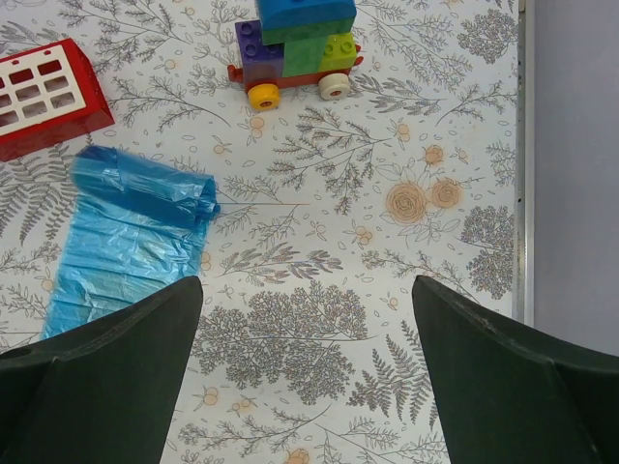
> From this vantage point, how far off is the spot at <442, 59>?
around 37.6cm
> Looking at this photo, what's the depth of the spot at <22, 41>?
around 32.7cm
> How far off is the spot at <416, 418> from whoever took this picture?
around 34.3cm
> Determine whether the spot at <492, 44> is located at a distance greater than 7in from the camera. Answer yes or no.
yes
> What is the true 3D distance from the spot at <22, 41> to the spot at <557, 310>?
around 55.1cm
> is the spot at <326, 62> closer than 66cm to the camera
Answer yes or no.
yes
